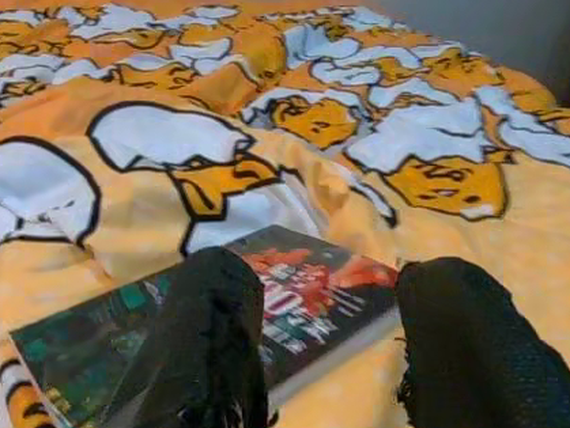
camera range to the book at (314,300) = 32.5 centimetres.
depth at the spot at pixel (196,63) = 81.9 centimetres.
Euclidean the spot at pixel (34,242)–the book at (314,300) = 19.1 centimetres.
